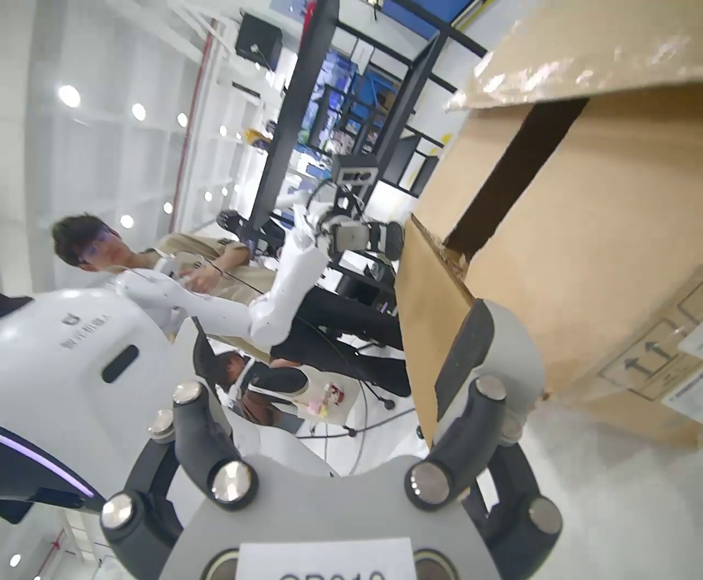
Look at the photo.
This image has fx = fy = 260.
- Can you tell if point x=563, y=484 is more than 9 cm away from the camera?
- Yep
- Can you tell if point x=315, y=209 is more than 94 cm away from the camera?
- Nope
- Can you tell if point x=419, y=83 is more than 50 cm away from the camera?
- Yep
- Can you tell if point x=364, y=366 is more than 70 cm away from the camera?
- Yep
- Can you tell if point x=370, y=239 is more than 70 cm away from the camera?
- Nope
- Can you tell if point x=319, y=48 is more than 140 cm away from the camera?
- Nope
